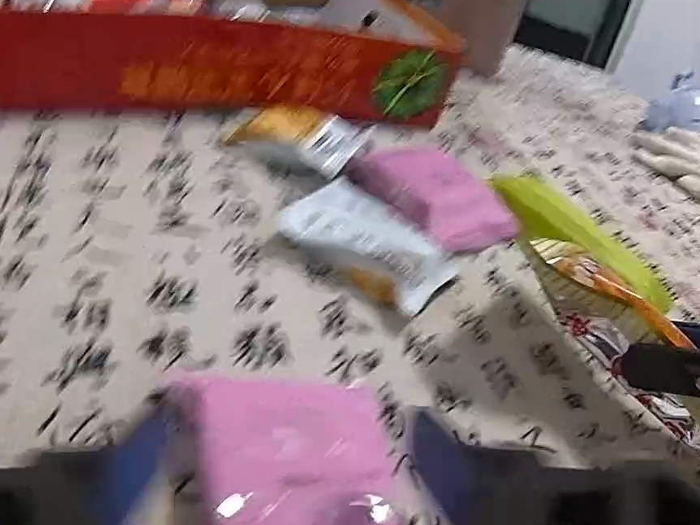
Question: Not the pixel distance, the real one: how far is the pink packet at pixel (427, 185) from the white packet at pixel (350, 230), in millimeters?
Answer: 65 mm

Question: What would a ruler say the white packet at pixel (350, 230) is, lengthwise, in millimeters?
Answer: 76 mm

